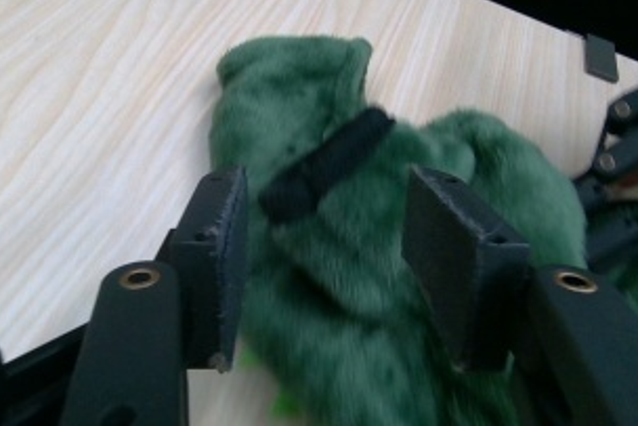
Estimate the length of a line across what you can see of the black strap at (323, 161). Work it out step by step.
Actual size ≈ 1.4 cm
Endpoints: (313, 151), (341, 179)
Apparent size = √((341 - 313)² + (179 - 151)²) = 40 px
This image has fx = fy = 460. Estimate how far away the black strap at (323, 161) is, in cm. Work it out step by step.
Depth = focal length · actual size / apparent size = 460 · 1.4 / 40 = 16.1 cm
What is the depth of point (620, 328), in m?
0.058
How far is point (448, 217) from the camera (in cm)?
8.4
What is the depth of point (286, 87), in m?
0.208
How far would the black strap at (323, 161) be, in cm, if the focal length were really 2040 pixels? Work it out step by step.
Depth = focal length · actual size / apparent size = 2040 · 1.4 / 40 = 71.4 cm
